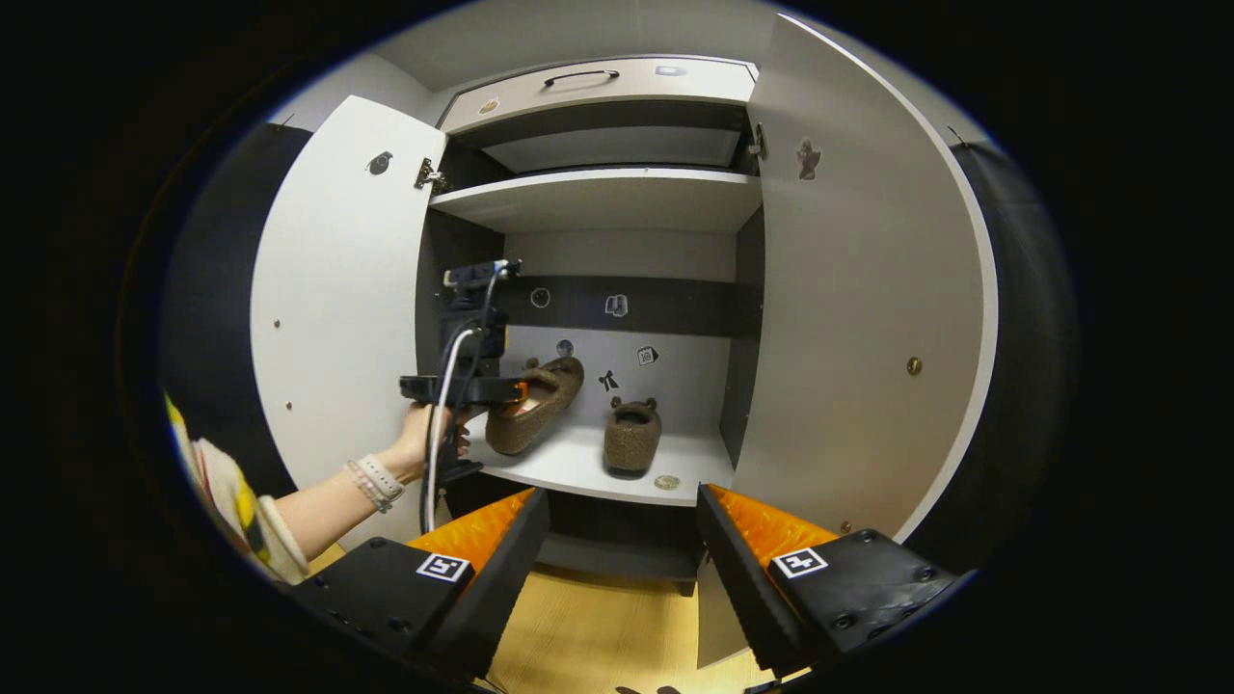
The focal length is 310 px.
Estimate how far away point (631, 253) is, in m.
0.596
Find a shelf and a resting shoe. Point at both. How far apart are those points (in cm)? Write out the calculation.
Shelf: pixel (569, 461), depth ≈ 44.6 cm
Resting shoe: pixel (631, 439), depth ≈ 42.0 cm
Offset across the image ≈ 10.8 cm
Depth offset = 44.6 − 42.0 = 2.6 cm
Total distance = √(offset across the image² + depth offset²) = √(10.8² + 2.6²) = 11.1 cm
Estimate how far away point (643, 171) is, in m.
0.323
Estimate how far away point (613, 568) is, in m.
0.390
